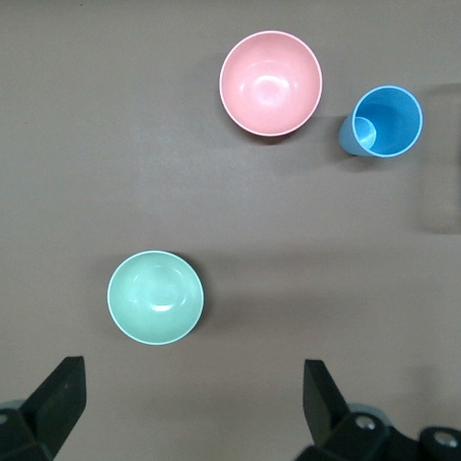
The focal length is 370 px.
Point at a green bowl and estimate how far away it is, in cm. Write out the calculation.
Pixel: (155, 292)
Opposite edges: (108, 297), (203, 297)
Apparent span = 203 − 108 = 95 px
Actual span ≈ 13.7 cm
Depth = focal length × actual span ÷ apparent span = 370 × 13.7 ÷ 95 = 53.4 cm
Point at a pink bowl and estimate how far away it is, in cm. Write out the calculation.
Pixel: (270, 74)
Opposite edges: (271, 31), (271, 135)
Apparent span = 135 − 31 = 104 px
Actual span ≈ 13.5 cm
Depth = focal length × actual span ÷ apparent span = 370 × 13.5 ÷ 104 = 48.0 cm
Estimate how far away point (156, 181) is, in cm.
55.8
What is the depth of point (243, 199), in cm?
55.7
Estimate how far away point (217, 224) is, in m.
0.56
